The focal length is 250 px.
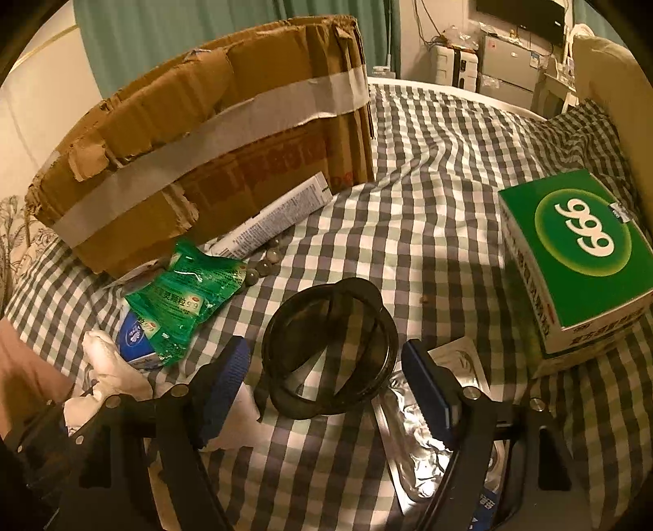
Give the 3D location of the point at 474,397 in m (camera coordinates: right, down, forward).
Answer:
(0.051, 0.042, 0.067)

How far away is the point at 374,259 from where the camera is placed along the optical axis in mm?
174

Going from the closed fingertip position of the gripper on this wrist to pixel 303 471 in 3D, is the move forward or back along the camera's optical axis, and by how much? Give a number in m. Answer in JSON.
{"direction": "back", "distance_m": 0.023}

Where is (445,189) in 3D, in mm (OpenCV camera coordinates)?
(101, -71, 188)

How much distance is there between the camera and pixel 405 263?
17.0cm

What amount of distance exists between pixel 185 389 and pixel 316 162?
0.531 feet

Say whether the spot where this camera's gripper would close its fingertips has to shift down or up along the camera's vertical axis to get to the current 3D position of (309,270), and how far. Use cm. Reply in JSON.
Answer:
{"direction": "up", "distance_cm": 3.9}

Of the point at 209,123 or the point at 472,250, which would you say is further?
the point at 472,250

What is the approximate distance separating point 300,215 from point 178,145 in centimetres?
10.1

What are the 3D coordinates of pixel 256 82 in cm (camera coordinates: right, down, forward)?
(-3.7, -10.2, 10.2)

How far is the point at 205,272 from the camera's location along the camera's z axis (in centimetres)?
15.1

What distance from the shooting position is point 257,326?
0.159 m

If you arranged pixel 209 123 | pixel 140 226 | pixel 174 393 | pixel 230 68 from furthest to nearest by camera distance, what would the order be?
pixel 140 226, pixel 209 123, pixel 230 68, pixel 174 393

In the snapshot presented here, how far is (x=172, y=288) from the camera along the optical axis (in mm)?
141

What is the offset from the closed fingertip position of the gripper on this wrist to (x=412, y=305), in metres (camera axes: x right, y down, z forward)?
(0.054, -0.016, 0.024)

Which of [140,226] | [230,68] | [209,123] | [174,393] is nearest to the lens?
[174,393]

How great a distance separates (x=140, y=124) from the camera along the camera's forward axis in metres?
0.087

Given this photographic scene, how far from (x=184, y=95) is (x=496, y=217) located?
227 millimetres

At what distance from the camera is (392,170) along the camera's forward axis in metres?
0.218

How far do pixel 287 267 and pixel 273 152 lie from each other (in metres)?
0.082

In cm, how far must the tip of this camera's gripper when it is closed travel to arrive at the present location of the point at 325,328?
2.4

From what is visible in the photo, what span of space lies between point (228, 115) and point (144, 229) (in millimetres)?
102

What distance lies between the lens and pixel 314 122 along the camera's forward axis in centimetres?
14.0

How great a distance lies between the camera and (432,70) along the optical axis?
3.604 ft

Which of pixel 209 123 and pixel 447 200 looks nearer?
pixel 209 123

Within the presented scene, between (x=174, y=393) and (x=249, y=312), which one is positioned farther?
(x=249, y=312)

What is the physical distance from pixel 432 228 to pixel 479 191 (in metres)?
0.061
